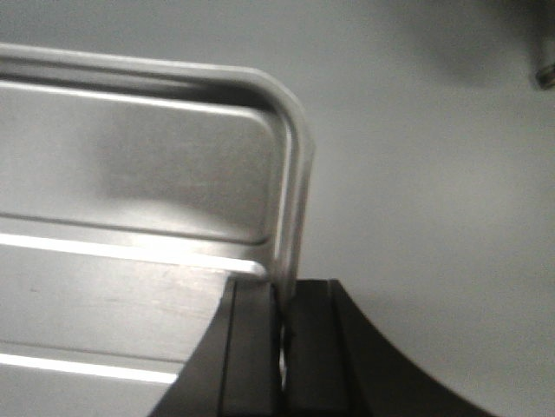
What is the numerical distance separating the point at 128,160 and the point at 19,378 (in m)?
0.089

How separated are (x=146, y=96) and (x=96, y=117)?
15 millimetres

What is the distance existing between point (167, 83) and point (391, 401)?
9.0 centimetres

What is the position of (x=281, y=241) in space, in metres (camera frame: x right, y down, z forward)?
(0.001, 0.013, 0.118)

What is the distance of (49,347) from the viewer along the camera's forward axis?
0.464ft

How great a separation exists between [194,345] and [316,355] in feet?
0.211

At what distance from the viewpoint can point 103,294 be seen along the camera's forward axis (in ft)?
0.442

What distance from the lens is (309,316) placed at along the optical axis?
0.096m

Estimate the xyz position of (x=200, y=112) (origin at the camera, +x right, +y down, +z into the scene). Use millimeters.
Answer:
(-21, -22, 116)

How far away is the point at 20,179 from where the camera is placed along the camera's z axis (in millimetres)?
126

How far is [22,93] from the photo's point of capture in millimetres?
120

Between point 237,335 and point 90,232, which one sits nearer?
point 237,335

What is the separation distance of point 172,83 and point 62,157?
1.54 inches

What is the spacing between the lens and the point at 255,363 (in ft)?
0.261

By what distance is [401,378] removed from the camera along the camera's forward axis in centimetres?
7.1

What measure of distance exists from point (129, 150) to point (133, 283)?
0.137ft

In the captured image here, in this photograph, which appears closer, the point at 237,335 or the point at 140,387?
the point at 237,335

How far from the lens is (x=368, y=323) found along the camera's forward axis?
0.299ft

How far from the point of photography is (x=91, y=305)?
0.136 meters

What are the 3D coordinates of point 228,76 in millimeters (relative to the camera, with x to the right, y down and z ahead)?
(-12, -30, 108)

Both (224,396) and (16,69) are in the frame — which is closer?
(224,396)
